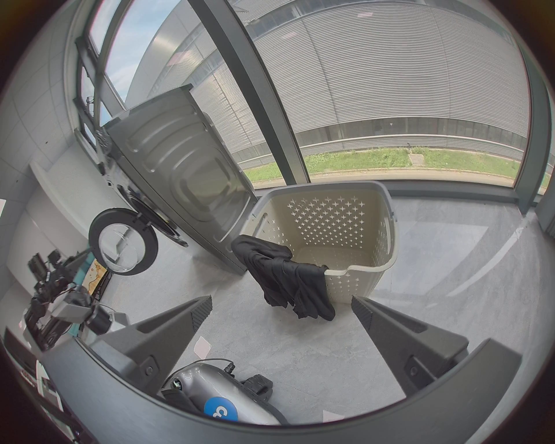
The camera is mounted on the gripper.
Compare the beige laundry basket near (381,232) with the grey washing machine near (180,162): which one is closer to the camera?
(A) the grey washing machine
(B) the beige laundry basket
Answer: (B) the beige laundry basket
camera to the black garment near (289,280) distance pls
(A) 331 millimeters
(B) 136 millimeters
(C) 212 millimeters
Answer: (A) 331 millimeters
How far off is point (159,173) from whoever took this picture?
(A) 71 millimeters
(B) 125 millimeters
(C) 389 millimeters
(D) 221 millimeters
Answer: (C) 389 millimeters
